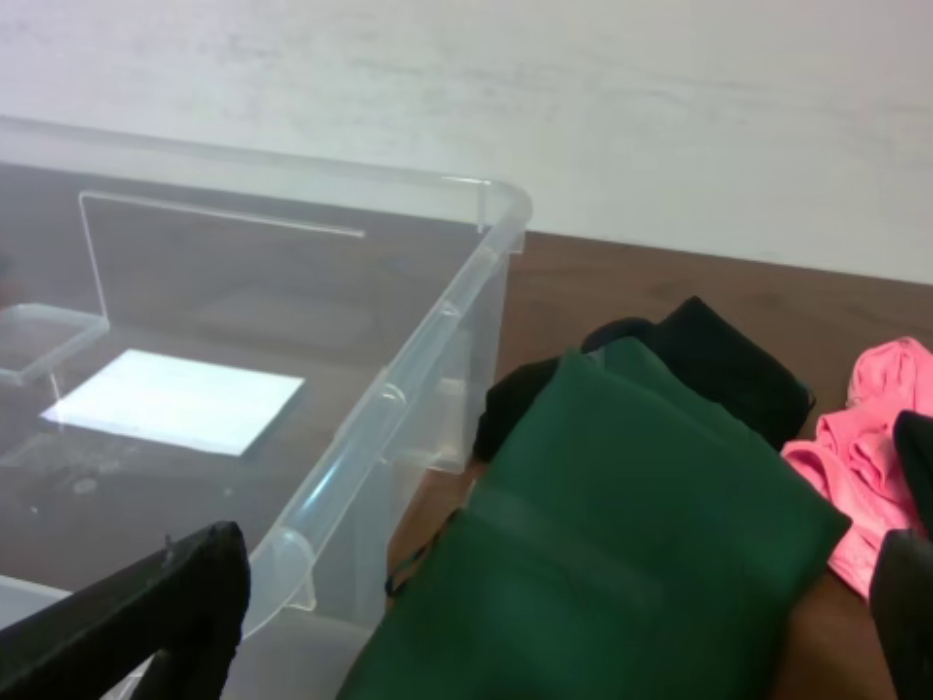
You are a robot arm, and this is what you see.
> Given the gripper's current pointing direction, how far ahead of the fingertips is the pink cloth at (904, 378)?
26.1 cm
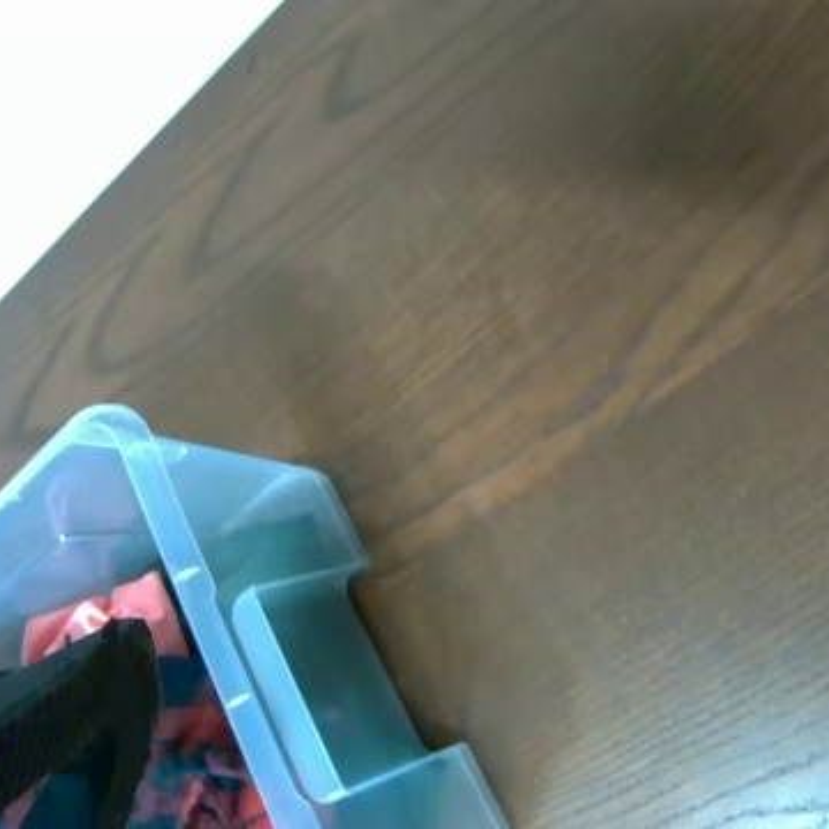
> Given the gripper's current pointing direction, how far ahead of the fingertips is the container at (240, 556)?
18.9 cm
